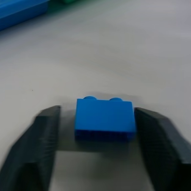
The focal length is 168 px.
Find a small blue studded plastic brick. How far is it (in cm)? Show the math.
Location: (105, 119)
Endpoints: (75, 117), (134, 121)
Span in the image = √((134 − 75)² + (121 − 117)²) = 59 px
True span ≈ 3.1 cm
Depth = focal length × true span ÷ span in the image = 168 × 3.1 ÷ 59 = 8.8 cm
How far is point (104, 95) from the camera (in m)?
0.111
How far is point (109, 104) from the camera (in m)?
0.093
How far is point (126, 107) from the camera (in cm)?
9.2
